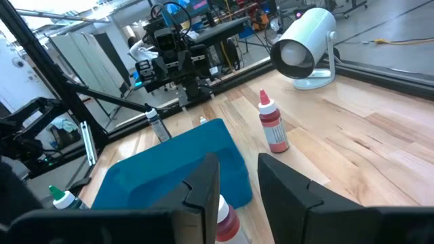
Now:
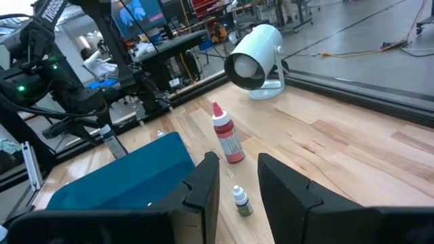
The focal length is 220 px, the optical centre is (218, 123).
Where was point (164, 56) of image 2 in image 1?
[207, 44]
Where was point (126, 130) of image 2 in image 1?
[169, 115]
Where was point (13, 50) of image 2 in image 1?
moved
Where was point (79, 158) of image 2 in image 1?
[127, 139]
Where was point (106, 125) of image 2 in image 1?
[153, 109]
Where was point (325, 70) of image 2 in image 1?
[378, 59]
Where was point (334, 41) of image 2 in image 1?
[392, 26]
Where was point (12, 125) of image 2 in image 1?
[73, 105]
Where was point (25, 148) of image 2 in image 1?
[83, 127]
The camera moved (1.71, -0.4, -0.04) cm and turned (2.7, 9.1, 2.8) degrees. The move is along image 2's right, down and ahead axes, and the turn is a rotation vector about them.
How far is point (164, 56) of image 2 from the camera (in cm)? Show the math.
Match in image 1: (207, 44)
Lens distortion: small
Corrected for the turn = (207, 44) rotated by (-2.7, -9.1, -2.8) degrees = (168, 55)
Disparity in x = 168 - 164 = 4 px, too small to triangulate
Depth by eye ≈ 127.2 cm
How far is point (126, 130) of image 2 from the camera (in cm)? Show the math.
Match in image 1: (169, 115)
Lens distortion: small
Corrected for the turn = (169, 115) rotated by (-2.7, -9.1, -2.8) degrees = (131, 129)
Disparity in x = 131 - 126 = 5 px, too small to triangulate
Depth by eye ≈ 74.1 cm
